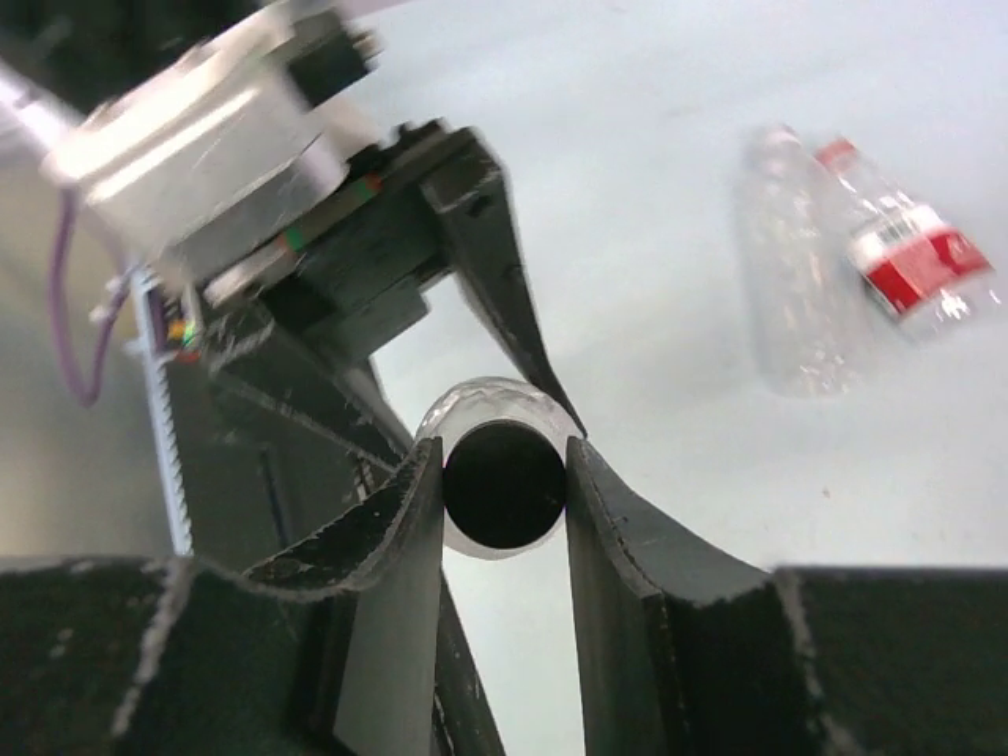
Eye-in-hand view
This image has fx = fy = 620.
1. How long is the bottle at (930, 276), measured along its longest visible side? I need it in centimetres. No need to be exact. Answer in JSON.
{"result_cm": 16}
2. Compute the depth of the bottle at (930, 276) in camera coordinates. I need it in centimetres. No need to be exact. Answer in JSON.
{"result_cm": 40}
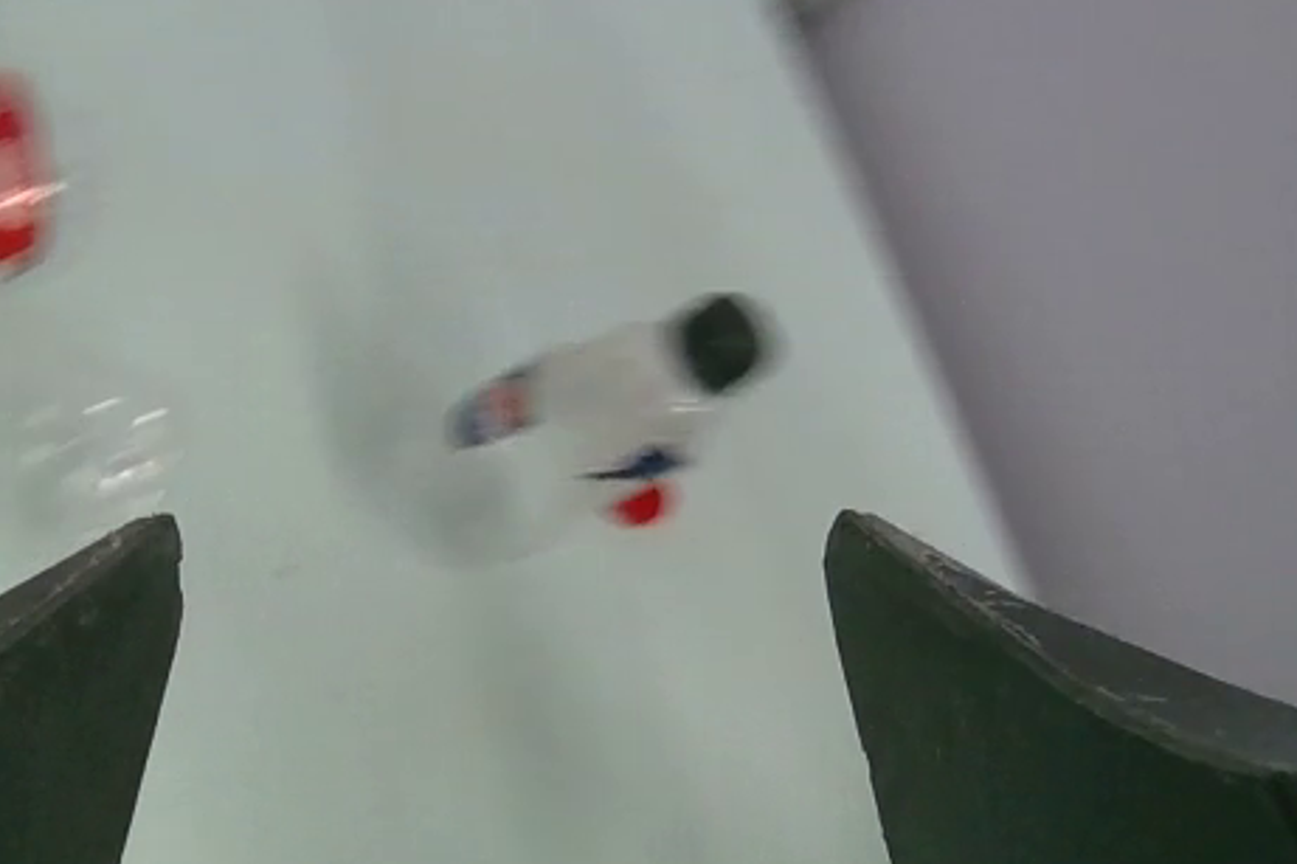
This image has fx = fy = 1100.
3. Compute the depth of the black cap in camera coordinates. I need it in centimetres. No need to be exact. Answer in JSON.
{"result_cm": 34}
